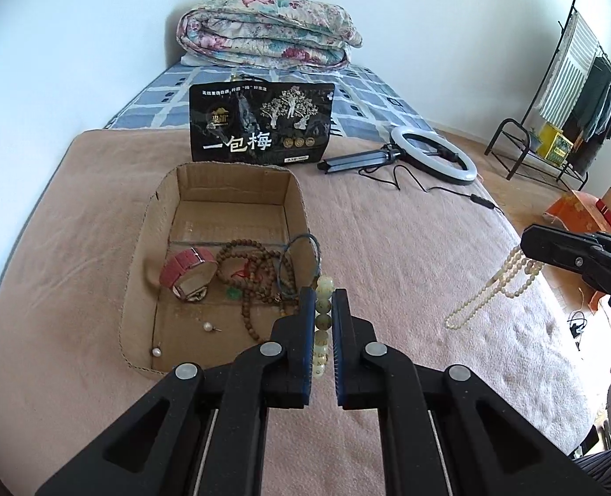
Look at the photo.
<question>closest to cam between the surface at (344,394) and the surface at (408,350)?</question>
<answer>surface at (344,394)</answer>
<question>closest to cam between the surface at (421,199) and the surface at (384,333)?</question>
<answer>surface at (384,333)</answer>
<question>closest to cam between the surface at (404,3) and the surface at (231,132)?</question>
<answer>surface at (231,132)</answer>
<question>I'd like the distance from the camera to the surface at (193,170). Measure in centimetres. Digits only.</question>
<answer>32.9</answer>
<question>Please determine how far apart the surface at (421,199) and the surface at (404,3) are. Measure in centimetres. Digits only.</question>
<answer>147.7</answer>
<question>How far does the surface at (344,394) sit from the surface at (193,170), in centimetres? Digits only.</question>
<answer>33.6</answer>
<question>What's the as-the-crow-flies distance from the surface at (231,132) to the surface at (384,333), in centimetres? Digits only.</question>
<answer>34.9</answer>
